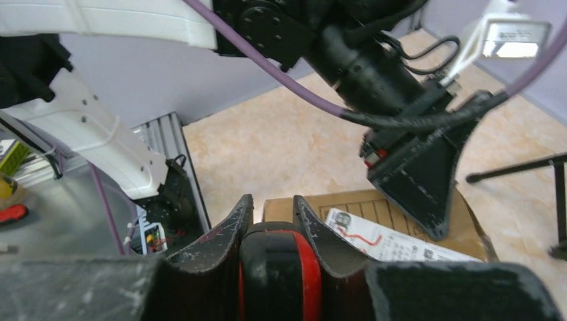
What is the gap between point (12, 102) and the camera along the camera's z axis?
260 millimetres

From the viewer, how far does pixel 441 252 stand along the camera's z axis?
9.30 inches

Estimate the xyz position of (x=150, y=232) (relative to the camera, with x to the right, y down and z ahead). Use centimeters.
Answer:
(-25.9, 13.6, 55.8)

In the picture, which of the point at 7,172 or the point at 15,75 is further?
the point at 7,172

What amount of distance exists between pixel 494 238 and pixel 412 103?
0.375m

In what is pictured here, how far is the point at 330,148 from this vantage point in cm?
61.1

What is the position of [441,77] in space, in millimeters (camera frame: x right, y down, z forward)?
(122, -66, 222)

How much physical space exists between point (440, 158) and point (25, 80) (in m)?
0.359

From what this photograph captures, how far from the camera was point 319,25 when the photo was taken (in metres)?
0.220

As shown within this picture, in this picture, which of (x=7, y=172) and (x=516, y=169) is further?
(x=7, y=172)

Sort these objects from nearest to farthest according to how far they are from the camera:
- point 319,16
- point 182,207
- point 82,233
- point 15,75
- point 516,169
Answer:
point 319,16 → point 15,75 → point 516,169 → point 182,207 → point 82,233

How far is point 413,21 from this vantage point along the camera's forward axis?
2.691ft

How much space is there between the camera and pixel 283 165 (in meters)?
0.606

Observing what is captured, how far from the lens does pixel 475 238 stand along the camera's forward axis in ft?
0.780

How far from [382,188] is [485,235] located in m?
0.104

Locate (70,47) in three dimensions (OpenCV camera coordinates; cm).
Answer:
(-40.5, -21.9, 54.3)

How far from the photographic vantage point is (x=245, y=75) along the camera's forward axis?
75.8cm

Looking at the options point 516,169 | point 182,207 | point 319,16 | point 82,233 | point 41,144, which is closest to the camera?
point 319,16

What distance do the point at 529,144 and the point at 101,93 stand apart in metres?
0.886

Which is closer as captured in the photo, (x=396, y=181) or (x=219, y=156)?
(x=396, y=181)

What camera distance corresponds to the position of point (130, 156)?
37.9 cm

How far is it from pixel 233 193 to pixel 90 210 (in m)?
0.313

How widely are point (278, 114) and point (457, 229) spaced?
50.5 centimetres
